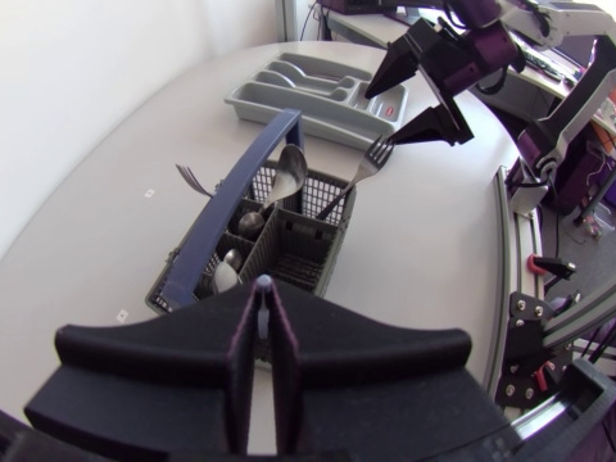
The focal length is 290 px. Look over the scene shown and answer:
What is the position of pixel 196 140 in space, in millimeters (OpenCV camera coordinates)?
(-229, -189, 554)

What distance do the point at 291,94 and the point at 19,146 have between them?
1.995 feet

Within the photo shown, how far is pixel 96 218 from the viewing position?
436 millimetres

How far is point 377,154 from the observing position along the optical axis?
30.3cm

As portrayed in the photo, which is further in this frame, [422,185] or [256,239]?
[422,185]

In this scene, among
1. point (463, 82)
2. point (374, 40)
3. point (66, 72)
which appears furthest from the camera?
point (374, 40)

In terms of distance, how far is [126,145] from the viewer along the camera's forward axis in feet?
1.809

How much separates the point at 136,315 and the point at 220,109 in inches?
19.39

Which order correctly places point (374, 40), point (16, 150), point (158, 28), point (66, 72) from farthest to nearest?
point (374, 40) > point (158, 28) > point (66, 72) > point (16, 150)

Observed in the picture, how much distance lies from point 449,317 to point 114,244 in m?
0.531

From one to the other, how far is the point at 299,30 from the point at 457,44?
134.8cm

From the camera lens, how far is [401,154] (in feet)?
1.765

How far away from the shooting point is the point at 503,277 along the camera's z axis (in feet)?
1.254

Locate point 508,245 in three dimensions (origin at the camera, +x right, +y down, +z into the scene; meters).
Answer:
(0.330, 0.030, 0.392)

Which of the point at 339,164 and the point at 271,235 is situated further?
the point at 339,164

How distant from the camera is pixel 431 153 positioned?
546mm

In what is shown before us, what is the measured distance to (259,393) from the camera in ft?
1.005

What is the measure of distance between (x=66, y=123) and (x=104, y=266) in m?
0.377

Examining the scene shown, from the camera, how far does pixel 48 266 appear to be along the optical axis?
371 mm

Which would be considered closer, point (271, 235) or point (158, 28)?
point (271, 235)

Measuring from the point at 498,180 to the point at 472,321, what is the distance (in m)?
0.294

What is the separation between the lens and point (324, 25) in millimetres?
1245

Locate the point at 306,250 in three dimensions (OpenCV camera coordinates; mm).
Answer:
(-2, 24, 358)
